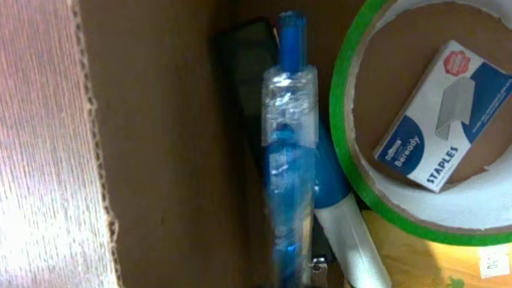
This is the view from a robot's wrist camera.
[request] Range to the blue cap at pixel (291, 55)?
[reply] 3in from the camera.
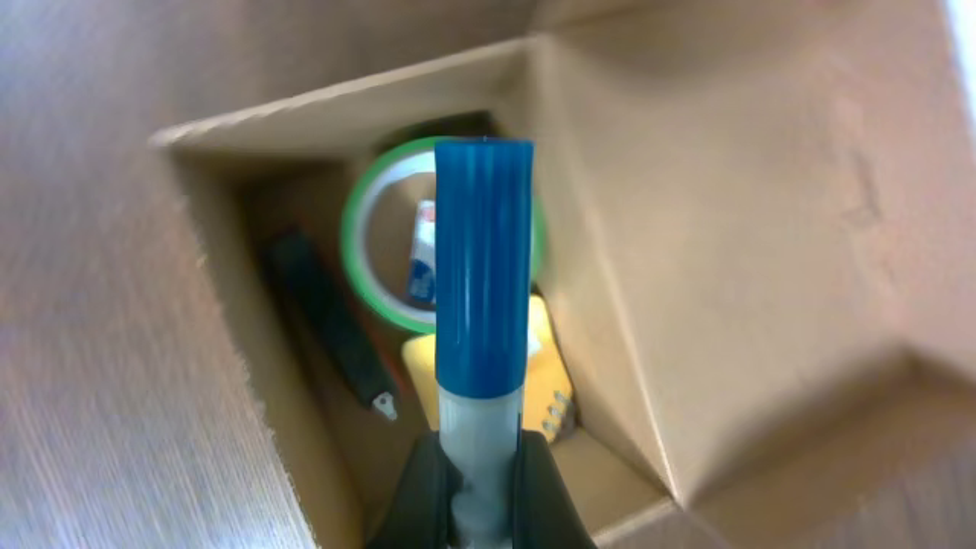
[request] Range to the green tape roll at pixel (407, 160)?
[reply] 9in from the camera.
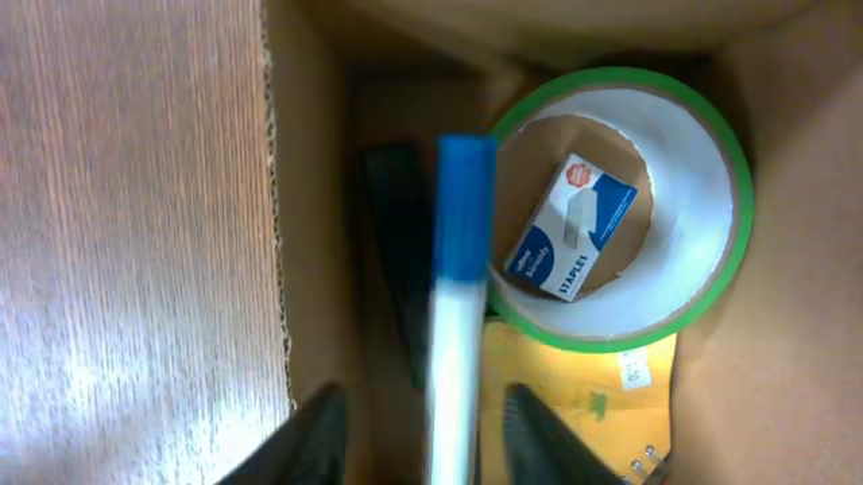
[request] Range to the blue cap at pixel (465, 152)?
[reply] 4in from the camera.
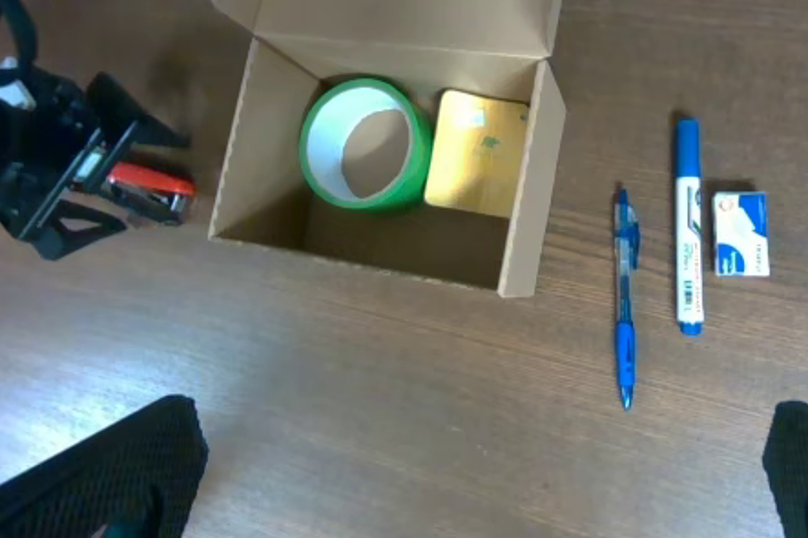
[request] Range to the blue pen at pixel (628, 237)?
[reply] 16in from the camera.
